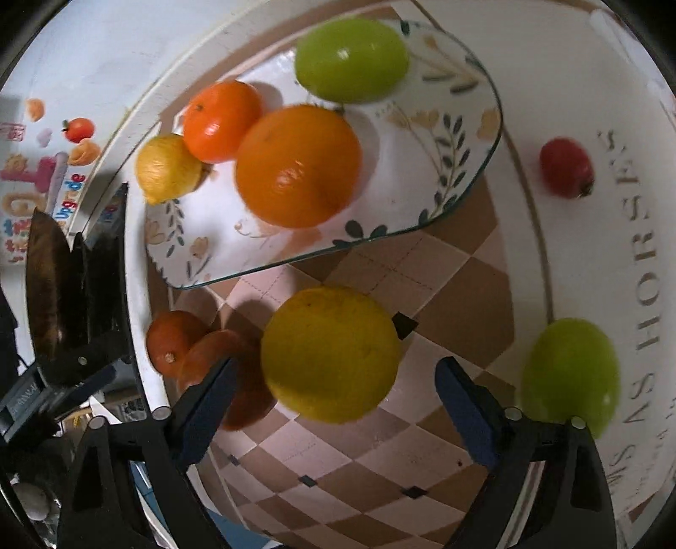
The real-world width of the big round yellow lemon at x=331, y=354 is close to 2.2 inches.
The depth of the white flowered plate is 4.2 inches.
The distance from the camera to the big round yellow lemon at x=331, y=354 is 3.5 inches.
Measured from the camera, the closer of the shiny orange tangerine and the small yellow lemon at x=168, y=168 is the shiny orange tangerine.
